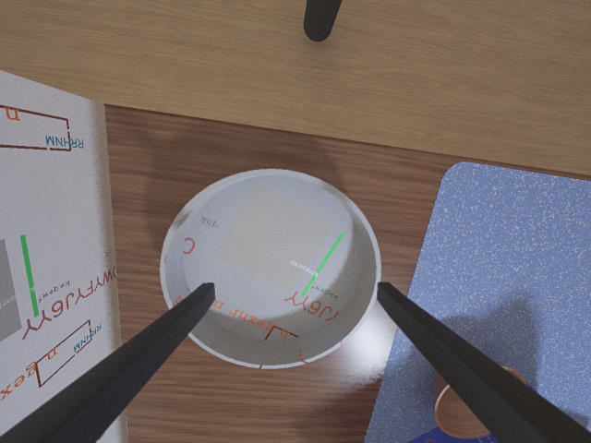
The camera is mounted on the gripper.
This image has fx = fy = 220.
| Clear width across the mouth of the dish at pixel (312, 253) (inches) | 5.6 inches |
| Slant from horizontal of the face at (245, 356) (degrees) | 88 deg |
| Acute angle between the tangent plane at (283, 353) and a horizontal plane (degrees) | 87 deg |
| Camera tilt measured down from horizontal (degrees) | 75 deg |
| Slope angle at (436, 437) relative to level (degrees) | 90 deg |
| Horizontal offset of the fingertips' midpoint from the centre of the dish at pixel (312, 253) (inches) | 0.6 inches |
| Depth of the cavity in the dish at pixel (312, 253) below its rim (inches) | 0.9 inches |
